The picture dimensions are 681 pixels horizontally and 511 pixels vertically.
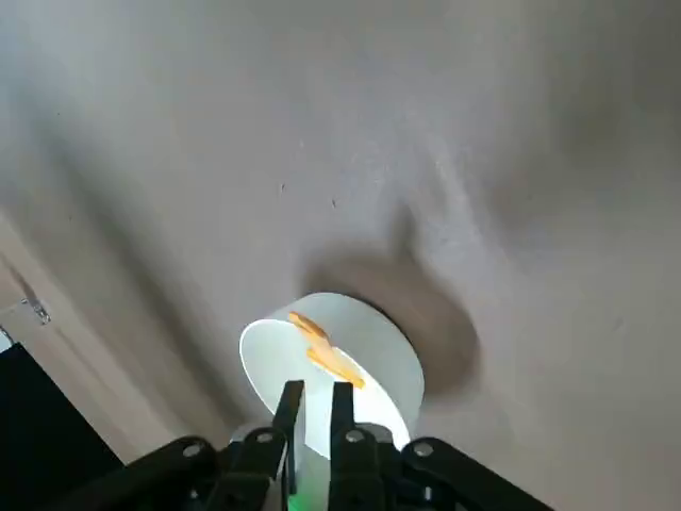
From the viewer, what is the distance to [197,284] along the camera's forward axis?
1.143ft

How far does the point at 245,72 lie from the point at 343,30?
6.2 centimetres

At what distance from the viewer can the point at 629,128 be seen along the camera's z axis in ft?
0.42

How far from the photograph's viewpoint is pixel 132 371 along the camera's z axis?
61.2 cm

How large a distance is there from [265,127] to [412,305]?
0.12 m

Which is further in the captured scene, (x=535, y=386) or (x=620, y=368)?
(x=535, y=386)

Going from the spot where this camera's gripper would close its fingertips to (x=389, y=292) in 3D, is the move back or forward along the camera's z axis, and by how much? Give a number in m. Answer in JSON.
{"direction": "forward", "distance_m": 0.070}

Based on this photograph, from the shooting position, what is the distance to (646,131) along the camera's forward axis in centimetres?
12.7

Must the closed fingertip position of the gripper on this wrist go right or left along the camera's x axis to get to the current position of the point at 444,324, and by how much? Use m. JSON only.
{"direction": "right", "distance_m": 0.062}

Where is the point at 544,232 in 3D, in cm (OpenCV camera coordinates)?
(8.0, -1.0, 16.2)

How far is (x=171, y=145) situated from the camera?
0.27 m

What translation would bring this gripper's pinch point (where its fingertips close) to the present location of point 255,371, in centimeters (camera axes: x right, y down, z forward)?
(-4.9, 2.1, 11.9)

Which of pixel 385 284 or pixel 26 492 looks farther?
pixel 26 492

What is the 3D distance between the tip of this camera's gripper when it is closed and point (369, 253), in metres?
0.09

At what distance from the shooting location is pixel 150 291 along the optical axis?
41.4cm

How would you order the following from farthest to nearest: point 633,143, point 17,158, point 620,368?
point 17,158
point 620,368
point 633,143

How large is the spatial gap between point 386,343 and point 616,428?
11.4 cm

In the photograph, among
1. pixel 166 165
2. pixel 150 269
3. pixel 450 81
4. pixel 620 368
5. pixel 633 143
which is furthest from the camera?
pixel 150 269

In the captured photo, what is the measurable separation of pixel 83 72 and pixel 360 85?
223mm

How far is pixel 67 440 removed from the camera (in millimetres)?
1152

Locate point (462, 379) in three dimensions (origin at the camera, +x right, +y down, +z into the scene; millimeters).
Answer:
(67, 68, 230)

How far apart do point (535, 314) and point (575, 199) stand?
0.06 meters

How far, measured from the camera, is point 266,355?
0.27m

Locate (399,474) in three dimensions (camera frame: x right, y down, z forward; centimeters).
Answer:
(1.4, 5.4, 10.1)

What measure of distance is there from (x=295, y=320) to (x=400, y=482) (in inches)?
5.56

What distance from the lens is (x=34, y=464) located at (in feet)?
3.62

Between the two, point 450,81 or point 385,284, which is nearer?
point 450,81
